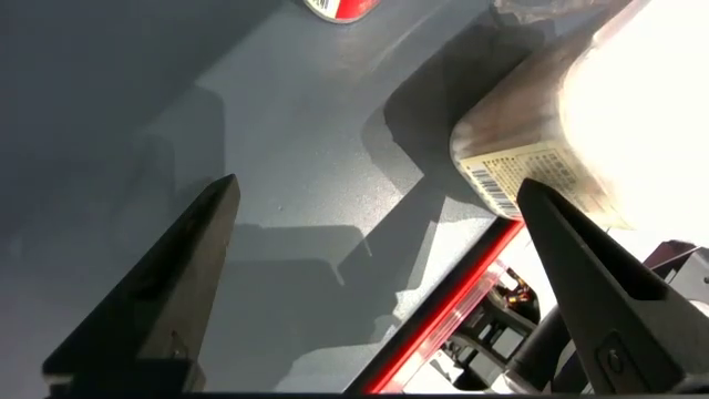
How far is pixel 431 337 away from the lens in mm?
165

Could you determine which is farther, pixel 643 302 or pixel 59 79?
pixel 59 79

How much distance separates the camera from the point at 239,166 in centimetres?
15.3

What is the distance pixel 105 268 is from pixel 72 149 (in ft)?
0.163

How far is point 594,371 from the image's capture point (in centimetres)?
8.6

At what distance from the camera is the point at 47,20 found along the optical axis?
14.2cm

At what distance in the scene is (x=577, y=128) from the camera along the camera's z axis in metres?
0.095

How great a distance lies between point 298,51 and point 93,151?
0.094 metres

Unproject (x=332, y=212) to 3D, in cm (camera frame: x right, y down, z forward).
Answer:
(-0.8, 0.2, 16.0)

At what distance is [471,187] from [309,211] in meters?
0.077

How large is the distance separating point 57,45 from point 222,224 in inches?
4.34

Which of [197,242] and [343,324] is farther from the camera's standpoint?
[343,324]

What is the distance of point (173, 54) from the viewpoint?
0.150 metres

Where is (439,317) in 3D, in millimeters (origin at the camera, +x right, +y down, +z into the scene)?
(40, 51, 167)

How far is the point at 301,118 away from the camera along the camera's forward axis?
0.518 feet

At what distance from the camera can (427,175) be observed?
6.61 inches

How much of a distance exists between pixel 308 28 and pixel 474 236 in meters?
0.123

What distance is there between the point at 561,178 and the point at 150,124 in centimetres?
15.5

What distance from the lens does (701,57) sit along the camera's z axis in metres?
0.092

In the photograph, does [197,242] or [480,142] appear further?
[480,142]

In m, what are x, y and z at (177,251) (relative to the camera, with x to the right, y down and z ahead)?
(-0.043, 0.011, 0.089)
